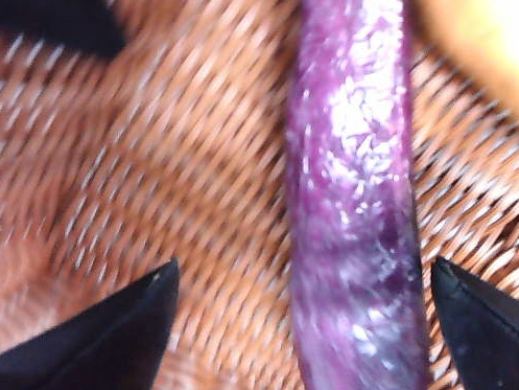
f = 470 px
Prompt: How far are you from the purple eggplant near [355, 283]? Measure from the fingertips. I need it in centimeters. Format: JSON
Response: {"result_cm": 3.4}

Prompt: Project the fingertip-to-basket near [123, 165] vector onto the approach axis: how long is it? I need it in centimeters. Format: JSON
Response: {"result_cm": 1.9}

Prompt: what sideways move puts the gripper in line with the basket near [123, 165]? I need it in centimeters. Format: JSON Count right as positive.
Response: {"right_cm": -5.4}

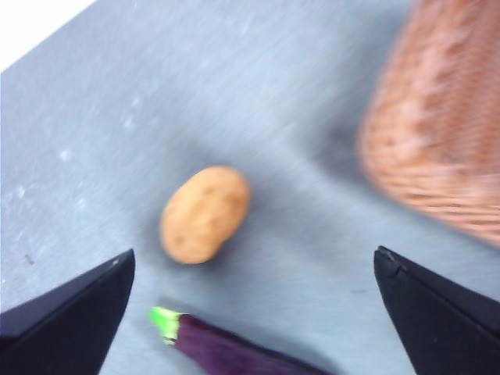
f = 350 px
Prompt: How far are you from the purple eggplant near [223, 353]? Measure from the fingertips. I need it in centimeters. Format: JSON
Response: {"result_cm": 17.1}

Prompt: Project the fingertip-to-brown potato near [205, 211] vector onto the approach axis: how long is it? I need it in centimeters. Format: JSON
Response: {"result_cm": 15.8}

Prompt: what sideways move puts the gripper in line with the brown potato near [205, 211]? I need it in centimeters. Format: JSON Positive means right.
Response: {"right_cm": -4.2}

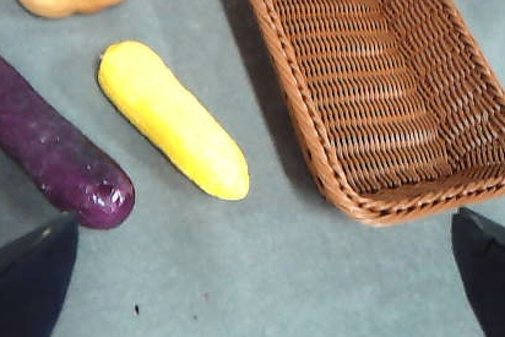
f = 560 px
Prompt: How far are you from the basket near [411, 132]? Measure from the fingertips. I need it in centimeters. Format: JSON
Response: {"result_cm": 35.7}

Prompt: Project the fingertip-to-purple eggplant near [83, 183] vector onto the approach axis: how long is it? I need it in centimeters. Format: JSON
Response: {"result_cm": 16.8}

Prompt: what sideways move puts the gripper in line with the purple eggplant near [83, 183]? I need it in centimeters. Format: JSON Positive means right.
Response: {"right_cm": -10.4}

